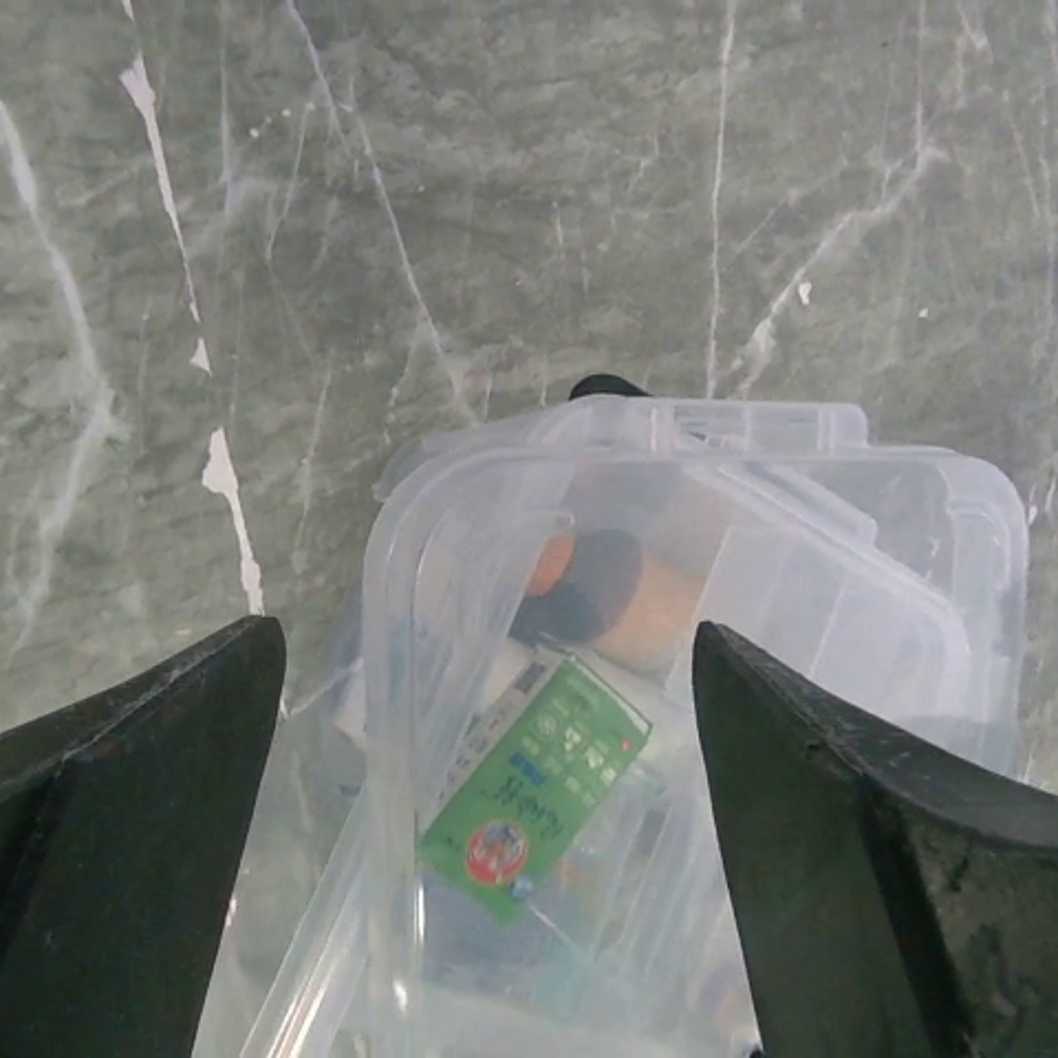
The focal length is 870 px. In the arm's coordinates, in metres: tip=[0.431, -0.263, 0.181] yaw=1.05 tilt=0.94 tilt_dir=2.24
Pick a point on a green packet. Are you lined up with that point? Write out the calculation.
Green packet: pixel (545, 759)
Going straight down, the gripper lands at: (316, 579)
Gap right in the picture ≈ 0.025 m
Gap up in the picture ≈ -0.034 m
Picture right, in the arm's axes = (cos(yaw), sin(yaw)) = (cos(1.05), sin(1.05)) = (0.498, 0.867)
Picture up, in the arm's axes = (-sin(yaw), cos(yaw)) = (-0.867, 0.498)
Move = gap right × picture right + gap up × picture up = 0.025 × (0.498, 0.867) + (-0.034) × (-0.867, 0.498) = (0.042, 0.005) m
Goal = tip + move = (0.431, -0.263) + (0.042, 0.005) = (0.473, -0.258) m
Length of the move = √(0.042² + 0.005²) = 0.042 m
Lined up (within 0.02 m)? 0.042 ≥ 0.02, so no
